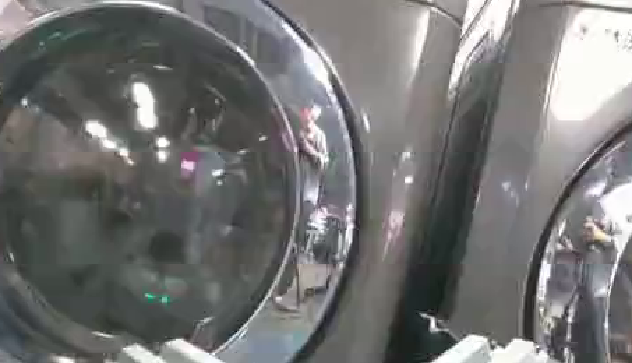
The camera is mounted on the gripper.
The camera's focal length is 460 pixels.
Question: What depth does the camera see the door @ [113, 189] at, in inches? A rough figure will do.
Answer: 23 inches

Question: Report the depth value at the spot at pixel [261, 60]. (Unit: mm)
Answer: 539 millimeters

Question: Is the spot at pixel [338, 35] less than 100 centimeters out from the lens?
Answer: Yep

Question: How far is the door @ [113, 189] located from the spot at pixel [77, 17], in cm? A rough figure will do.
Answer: 21 centimeters

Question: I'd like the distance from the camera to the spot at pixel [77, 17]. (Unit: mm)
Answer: 561 millimeters

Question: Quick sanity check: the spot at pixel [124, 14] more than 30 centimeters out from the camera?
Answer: Yep

